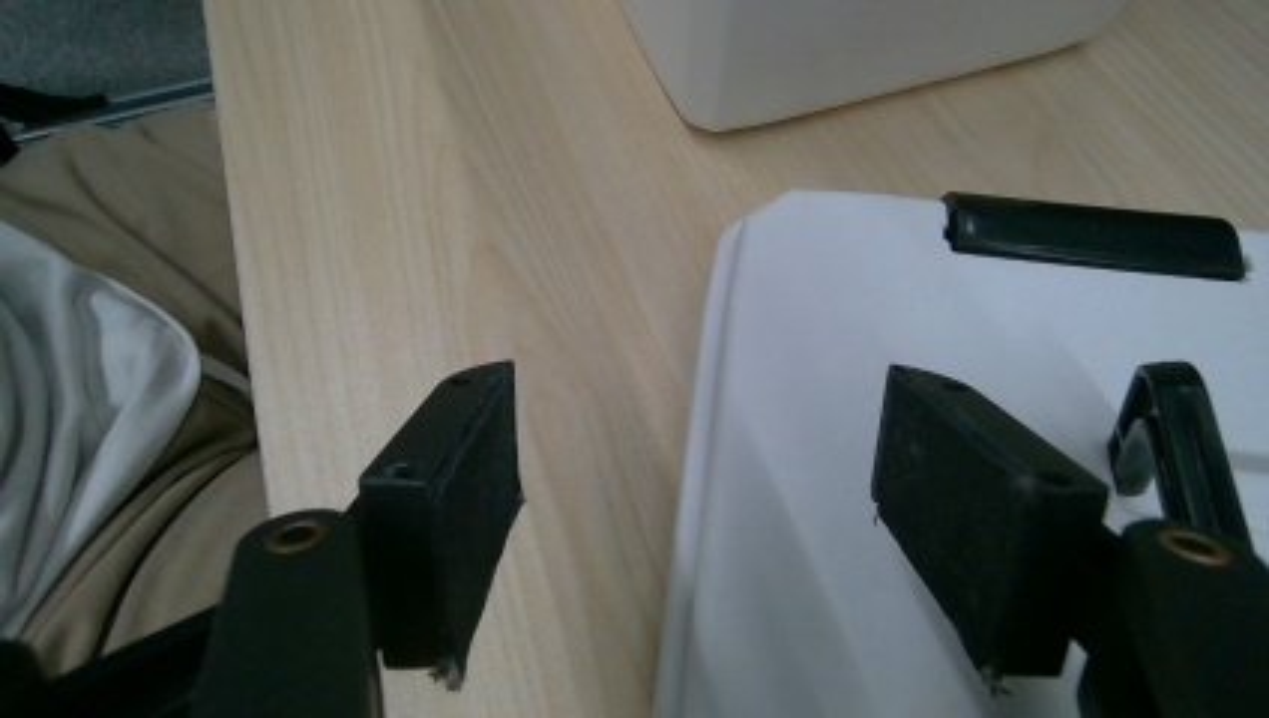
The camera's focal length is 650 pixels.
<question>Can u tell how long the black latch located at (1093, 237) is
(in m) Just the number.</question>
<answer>0.069</answer>
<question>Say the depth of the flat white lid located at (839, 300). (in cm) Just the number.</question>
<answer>15.6</answer>
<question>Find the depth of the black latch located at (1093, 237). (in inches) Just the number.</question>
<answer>6.2</answer>
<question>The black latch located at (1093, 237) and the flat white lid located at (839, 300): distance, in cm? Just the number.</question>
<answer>6.6</answer>
